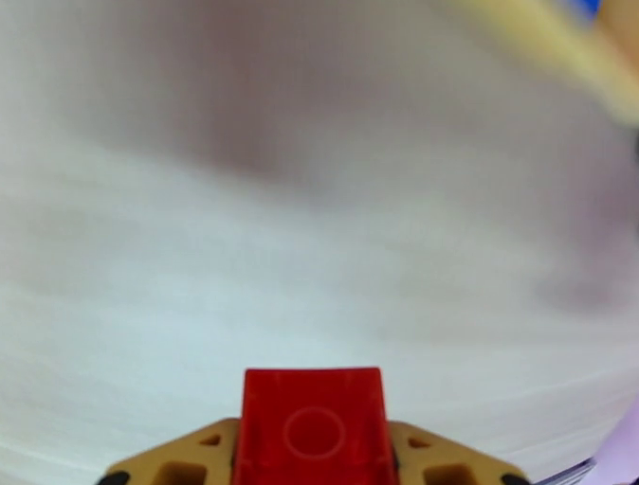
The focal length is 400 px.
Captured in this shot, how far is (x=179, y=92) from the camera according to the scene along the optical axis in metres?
0.123

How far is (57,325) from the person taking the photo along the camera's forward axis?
14.4 centimetres

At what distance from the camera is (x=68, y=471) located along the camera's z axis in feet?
0.601

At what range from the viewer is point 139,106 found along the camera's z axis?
0.121m

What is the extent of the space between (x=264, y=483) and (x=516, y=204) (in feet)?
0.562

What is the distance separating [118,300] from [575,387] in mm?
372

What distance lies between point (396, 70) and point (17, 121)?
146 mm

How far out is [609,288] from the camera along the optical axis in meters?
0.243

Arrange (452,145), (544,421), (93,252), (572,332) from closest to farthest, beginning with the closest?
(93,252) → (452,145) → (572,332) → (544,421)

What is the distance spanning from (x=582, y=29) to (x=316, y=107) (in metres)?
0.153

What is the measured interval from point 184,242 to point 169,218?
0.037 ft

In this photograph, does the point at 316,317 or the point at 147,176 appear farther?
the point at 316,317

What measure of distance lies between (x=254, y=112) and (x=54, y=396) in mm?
172

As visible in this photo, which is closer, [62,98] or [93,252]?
[62,98]

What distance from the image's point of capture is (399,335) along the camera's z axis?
19.5 cm

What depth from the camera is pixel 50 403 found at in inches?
6.29

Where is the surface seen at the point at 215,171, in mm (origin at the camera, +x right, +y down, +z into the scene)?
(-37, -25, 138)

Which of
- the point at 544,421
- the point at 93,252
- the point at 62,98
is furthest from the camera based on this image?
the point at 544,421

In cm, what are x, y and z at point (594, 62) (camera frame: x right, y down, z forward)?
(15.2, -9.8, 15.8)

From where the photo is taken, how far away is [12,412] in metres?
0.156

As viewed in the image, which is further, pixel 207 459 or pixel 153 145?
pixel 153 145

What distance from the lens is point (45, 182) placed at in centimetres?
12.1

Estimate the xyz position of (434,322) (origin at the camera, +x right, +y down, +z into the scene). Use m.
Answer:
(0.059, 0.041, 0.197)
